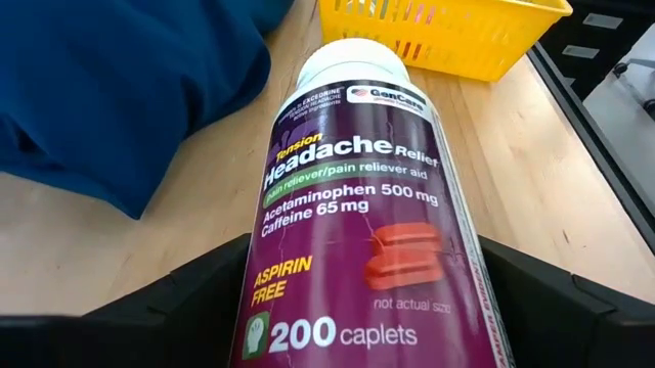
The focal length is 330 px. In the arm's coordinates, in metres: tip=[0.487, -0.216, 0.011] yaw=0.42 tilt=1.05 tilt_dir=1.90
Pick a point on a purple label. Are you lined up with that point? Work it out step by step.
Purple label: at (352, 214)
Spot straight below the gripper: (361, 244)
Gap right in the image ≈ -0.012 m
Gap up in the image ≈ -0.017 m (measured parallel to the ground, though from here the point appears above the landing spot)
Image right, in the arm's axes = (cos(yaw), sin(yaw)) = (cos(0.42), sin(0.42)) = (0.913, 0.408)
Image up, in the arm's axes = (-sin(yaw), cos(yaw)) = (-0.408, 0.913)
Move = gap right * image right + gap up * image up = -0.012 * (0.913, 0.408) + (-0.017) * (-0.408, 0.913) = (-0.004, -0.020) m
Goal = tip + move = (0.487, -0.216) + (-0.004, -0.020) = (0.483, -0.236) m
Length of the move = sqrt((-0.004)^2 + (-0.020)^2) = 0.02040 m
Lined up (within 0.02 m)? 0.02040 >= 0.02, so no
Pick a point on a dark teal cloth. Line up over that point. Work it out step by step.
Dark teal cloth: at (113, 92)
Spot straight below the gripper: (361, 244)
Gap right in the image ≈ -0.088 m
Gap up in the image ≈ 0.040 m
Image right, in the arm's axes = (cos(yaw), sin(yaw)) = (cos(0.42), sin(0.42)) = (0.913, 0.408)
Image up, in the arm's axes = (-sin(yaw), cos(yaw)) = (-0.408, 0.913)
Move = gap right * image right + gap up * image up = -0.088 * (0.913, 0.408) + 0.040 * (-0.408, 0.913) = (-0.097, 0.001) m
Goal = tip + move = (0.487, -0.216) + (-0.097, 0.001) = (0.390, -0.215) m
Length of the move = sqrt((-0.097)^2 + 0.001^2) = 0.097 m
Lined up before moving (within 0.02 m)? 0.097 >= 0.02, so no
